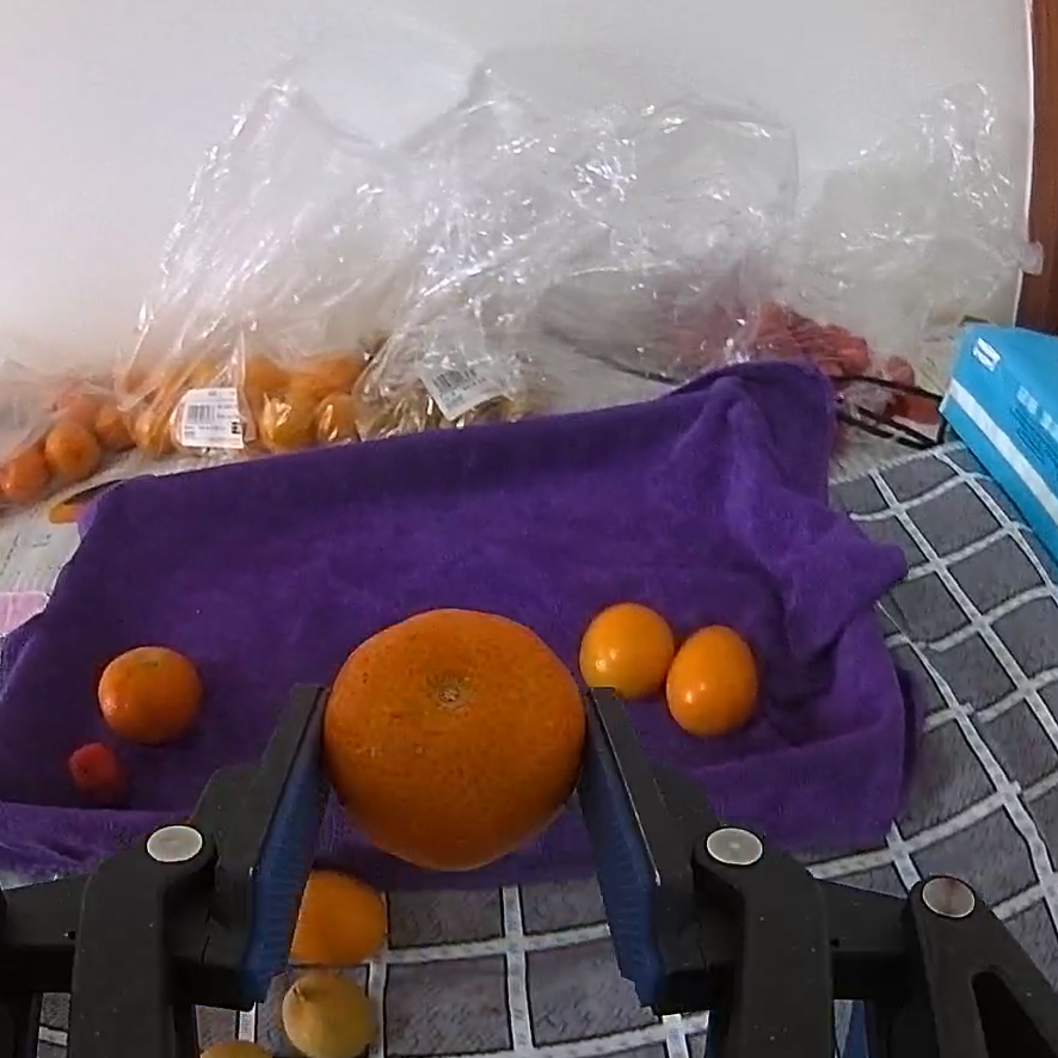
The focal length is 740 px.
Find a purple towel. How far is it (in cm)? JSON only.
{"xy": [689, 500], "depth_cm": 32.8}
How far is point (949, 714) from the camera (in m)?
0.209
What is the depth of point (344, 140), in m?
0.362
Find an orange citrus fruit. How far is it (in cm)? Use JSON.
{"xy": [456, 721], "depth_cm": 9.8}
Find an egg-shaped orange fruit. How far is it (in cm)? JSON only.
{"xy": [715, 668], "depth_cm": 22.9}
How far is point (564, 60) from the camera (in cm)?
40.0
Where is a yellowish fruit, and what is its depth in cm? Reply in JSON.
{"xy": [324, 1013], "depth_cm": 16.6}
